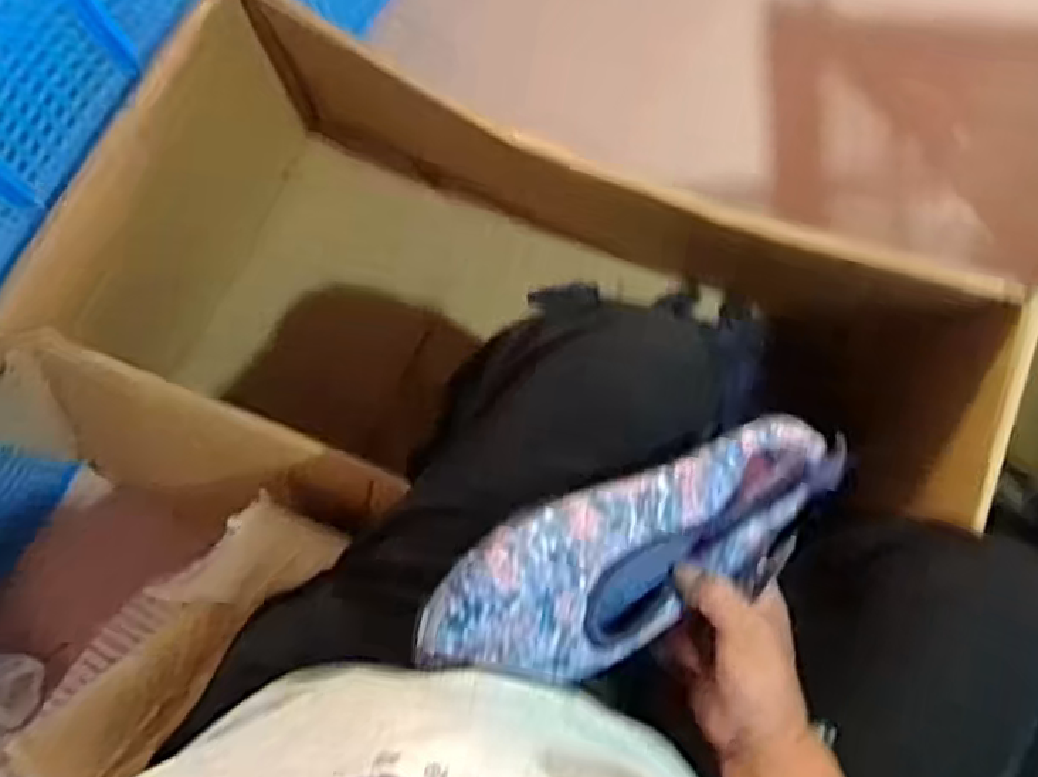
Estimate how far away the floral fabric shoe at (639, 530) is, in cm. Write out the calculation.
Edges: (414, 651), (842, 480)
True size parallel to the image plane: about 26.7 cm
Size in the image = sqrt((842 - 414)^2 + (651 - 480)^2) = 461 px
Focal length: about 980 px
Depth = focal length * true size / size in the image = 980 * 26.7 / 461 = 56.8 cm
